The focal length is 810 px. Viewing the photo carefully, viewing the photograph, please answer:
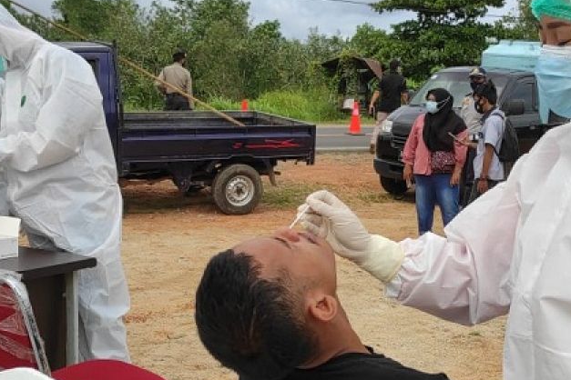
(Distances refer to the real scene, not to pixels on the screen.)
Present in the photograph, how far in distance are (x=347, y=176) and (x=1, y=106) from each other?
9049 mm

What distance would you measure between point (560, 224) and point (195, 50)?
29111 mm

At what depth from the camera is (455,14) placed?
91.9 feet

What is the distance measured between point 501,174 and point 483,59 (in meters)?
6.23

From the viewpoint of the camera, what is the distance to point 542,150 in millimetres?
1804

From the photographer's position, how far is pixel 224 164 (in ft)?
31.0

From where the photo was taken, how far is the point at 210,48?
29.8 metres

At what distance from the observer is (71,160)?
383 cm

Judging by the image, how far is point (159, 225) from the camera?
8.96 m

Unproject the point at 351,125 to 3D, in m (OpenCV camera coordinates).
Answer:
(1.71, -1.68, 20.76)

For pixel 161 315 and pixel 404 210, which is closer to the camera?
pixel 161 315

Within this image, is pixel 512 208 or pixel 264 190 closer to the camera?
pixel 512 208

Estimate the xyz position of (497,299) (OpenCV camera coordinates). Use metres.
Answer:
(0.51, 0.26, 1.92)

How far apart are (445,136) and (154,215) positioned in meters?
3.98

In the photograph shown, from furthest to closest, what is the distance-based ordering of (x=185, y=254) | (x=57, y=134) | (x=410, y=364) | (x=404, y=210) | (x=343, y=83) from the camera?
1. (x=343, y=83)
2. (x=404, y=210)
3. (x=185, y=254)
4. (x=410, y=364)
5. (x=57, y=134)

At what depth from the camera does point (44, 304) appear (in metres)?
3.41

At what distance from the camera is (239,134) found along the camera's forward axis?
30.1 feet

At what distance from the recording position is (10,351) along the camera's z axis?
268cm

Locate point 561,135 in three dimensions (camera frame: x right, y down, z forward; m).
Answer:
(0.60, -0.12, 1.74)

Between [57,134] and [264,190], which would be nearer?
[57,134]

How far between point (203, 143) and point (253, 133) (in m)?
0.66

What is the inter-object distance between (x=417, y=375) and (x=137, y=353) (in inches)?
143

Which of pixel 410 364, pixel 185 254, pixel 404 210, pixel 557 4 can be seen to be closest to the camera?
pixel 557 4
